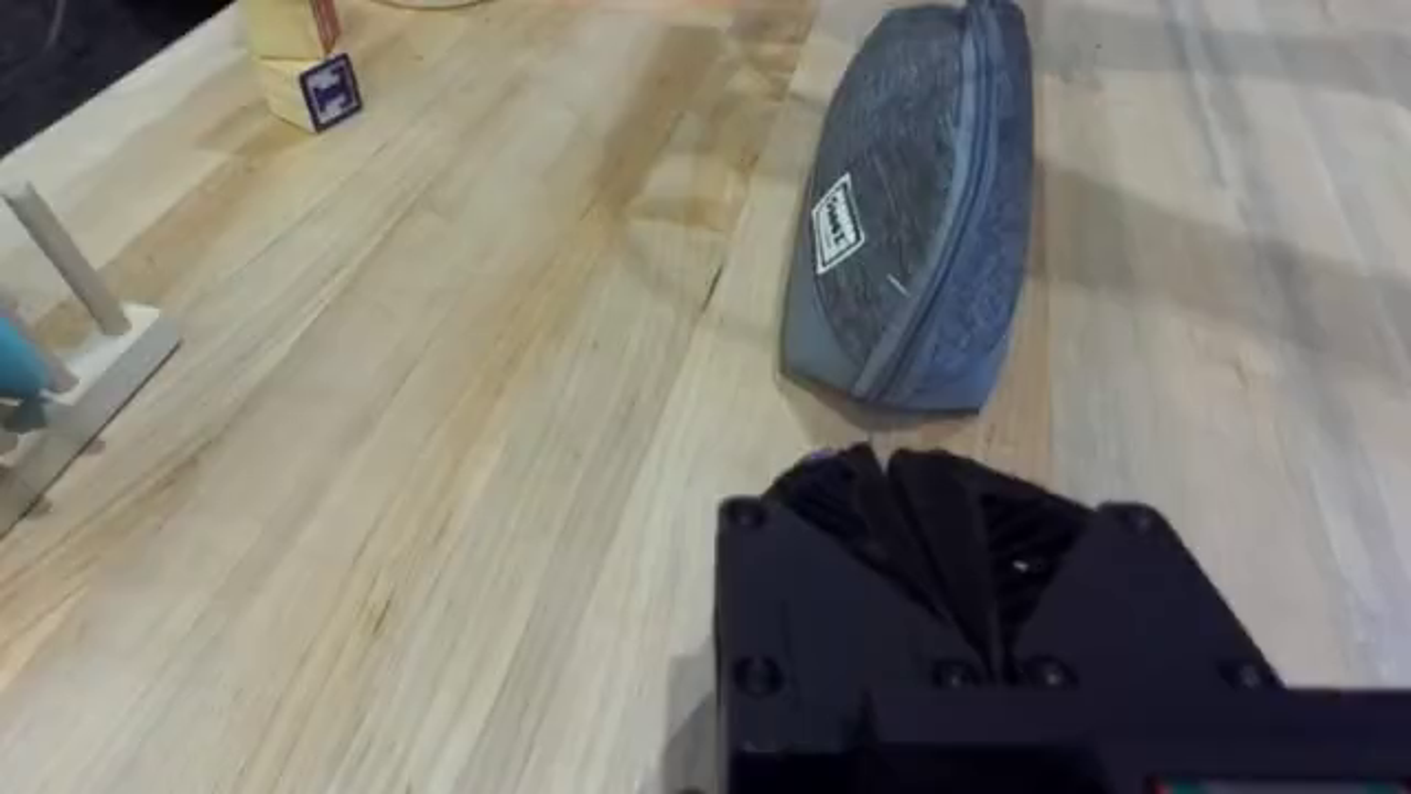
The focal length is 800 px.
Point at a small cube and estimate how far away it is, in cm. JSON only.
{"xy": [311, 87], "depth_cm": 36.3}
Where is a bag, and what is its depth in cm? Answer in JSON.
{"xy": [913, 217], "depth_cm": 25.4}
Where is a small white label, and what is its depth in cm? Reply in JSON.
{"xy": [841, 234], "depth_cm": 28.1}
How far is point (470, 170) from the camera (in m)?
0.367
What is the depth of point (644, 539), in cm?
25.0
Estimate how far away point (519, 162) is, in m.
0.373
